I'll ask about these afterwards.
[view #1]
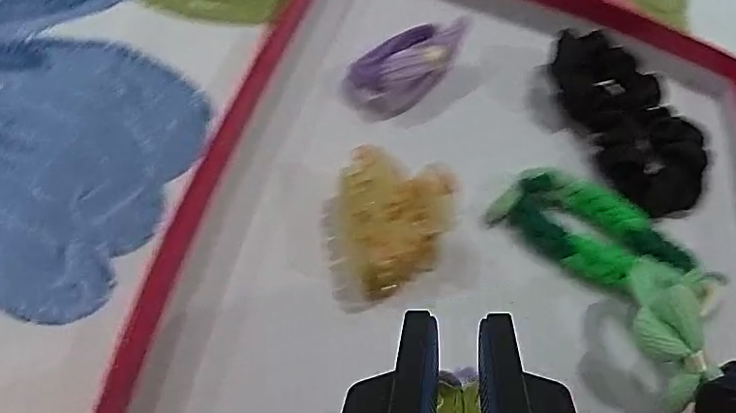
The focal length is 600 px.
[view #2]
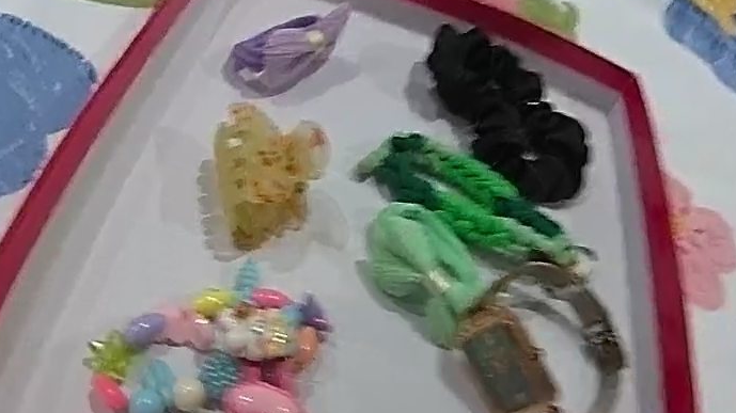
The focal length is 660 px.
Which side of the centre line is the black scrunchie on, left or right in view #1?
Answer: right
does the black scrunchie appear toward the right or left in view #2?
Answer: right
